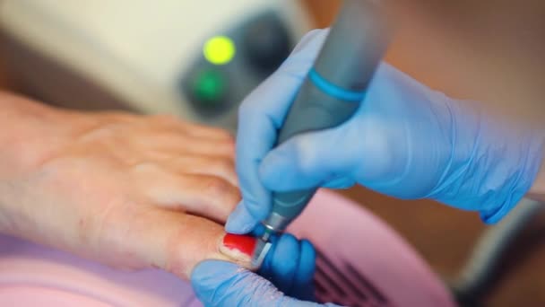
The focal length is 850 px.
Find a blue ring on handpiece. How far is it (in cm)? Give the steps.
Pixel: (334, 88)
Edges: (308, 76), (362, 100)
Apparent size = √((362 - 308)² + (100 - 76)²) = 59 px
Real size ≈ 2.4 cm
Depth = focal length × real size / apparent size = 850 × 2.4 / 59 = 34.6 cm
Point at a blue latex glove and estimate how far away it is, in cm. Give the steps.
Pixel: (383, 146)
Edges: (237, 135), (539, 157)
Apparent size = √((539 - 237)² + (157 - 135)²) = 303 px
Real size ≈ 13.9 cm
Depth = focal length × real size / apparent size = 850 × 13.9 / 303 = 39.0 cm
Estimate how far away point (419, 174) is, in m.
0.395
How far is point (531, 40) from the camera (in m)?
0.324
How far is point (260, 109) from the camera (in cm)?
38.9
